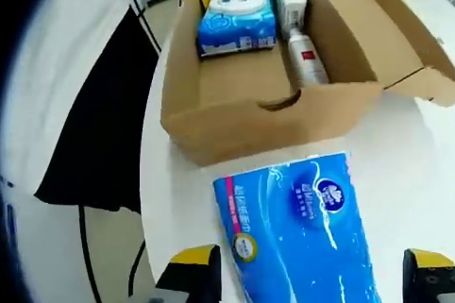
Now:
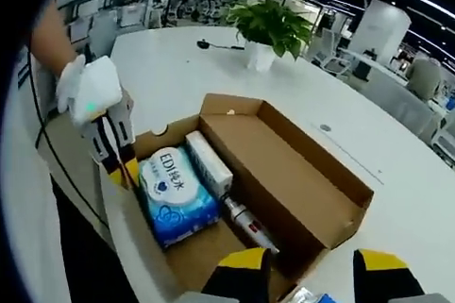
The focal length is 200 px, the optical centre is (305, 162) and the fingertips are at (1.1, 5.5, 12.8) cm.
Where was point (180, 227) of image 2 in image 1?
[225, 33]
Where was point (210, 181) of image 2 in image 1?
[280, 8]
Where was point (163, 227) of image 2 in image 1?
[207, 29]
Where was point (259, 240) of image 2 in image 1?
[303, 67]
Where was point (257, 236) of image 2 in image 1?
[304, 63]
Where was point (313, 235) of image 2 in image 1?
[371, 68]
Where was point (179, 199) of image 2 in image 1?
[237, 7]
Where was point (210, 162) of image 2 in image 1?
out of view
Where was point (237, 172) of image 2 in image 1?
[312, 1]
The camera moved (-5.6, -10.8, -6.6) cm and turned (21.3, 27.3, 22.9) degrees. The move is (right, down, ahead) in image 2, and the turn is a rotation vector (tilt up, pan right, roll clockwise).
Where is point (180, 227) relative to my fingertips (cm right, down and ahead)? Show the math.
In image 1: (225, 33)
Lens distortion: significant, but it mostly cancels in the depth
Without the rotation = (225, 33) rotated by (-21.3, -27.3, -22.9) degrees = (54, 160)
Parallax in x = 54 - 180 = -126 px
Pixels from centre = 54 - 305 = -251 px
Depth = (focal length * move right - pixels from centre * move ahead) / parallax = (200 * (-5.6) - (-251) * (-6.6)) / (-126) = (-1120 - 1656.6) / (-126) = -2776.6 / (-126) = 22.0 cm
Right of the camera ~ -16.7 cm
Down from the camera ~ 8.7 cm
Offset = (right, down, depth) - fingertips = (-16.7, 8.7, 22.0) - (1.1, 5.5, 12.8) = (-17.8, 3.2, 9.2) cm
Between the fingers? no
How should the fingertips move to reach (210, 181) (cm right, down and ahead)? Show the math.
In image 1: (280, 8)
Lens distortion: too large to triangulate
Depth ~ 27.1 cm
Right of the camera ~ -14.1 cm
Down from the camera ~ 2.8 cm
Offset = (right, down, depth) - fingertips = (-14.1, 2.8, 27.1) - (1.1, 5.5, 12.8) = (-15.2, -2.7, 14.3) cm
Between the fingers? no
